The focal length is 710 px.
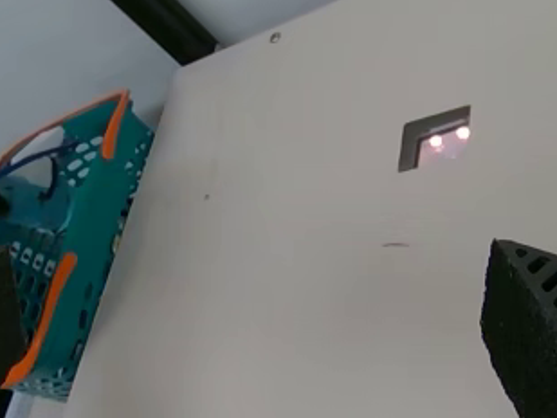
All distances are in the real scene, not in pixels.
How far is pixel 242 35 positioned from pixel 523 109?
463 millimetres

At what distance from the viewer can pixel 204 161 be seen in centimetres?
78.3

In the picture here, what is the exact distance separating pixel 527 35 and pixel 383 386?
306 millimetres

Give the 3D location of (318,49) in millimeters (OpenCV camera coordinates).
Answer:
(42, -164, 751)

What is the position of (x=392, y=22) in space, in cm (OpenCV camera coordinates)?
(11.0, -17.9, 69.7)

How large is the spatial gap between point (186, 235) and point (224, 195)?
57 millimetres

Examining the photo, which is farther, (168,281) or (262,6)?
(262,6)

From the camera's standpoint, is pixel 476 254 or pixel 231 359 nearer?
pixel 476 254

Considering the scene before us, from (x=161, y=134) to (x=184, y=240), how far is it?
190mm

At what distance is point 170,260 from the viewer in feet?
2.400

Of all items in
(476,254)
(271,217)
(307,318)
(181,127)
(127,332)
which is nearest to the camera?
(476,254)

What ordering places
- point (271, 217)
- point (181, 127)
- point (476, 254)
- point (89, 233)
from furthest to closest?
point (181, 127)
point (89, 233)
point (271, 217)
point (476, 254)

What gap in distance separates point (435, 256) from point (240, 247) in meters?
0.212

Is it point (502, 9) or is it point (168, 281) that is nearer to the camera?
point (502, 9)

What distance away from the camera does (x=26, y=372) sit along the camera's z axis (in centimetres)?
71.8

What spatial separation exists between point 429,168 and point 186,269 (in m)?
0.268

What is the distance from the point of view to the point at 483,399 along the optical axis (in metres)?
0.440

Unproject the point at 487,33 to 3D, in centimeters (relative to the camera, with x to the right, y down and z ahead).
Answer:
(17.7, -14.7, 60.7)

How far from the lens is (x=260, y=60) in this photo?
2.668 feet

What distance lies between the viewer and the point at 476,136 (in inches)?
21.88

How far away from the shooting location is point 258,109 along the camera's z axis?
2.514 feet

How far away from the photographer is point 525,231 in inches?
19.07

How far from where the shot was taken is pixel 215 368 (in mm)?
608
